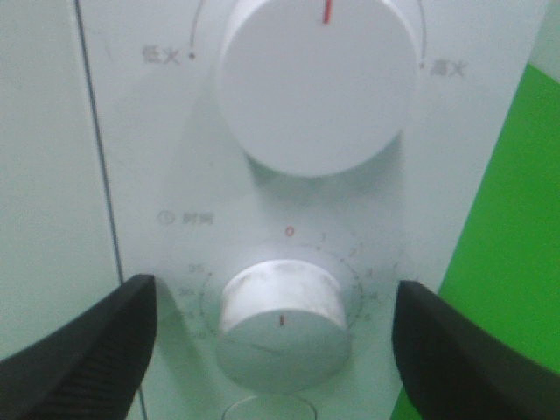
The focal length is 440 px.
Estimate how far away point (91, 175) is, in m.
0.106
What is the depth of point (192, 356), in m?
0.141
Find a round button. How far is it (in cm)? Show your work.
Location: (316, 82)
Endpoints: (216, 88), (414, 88)
Apparent span = 414 - 216 = 198 px
Real span ≈ 3.6 cm
Depth = focal length * real span / apparent span = 440 * 3.6 / 198 = 8.0 cm
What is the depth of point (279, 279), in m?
0.117
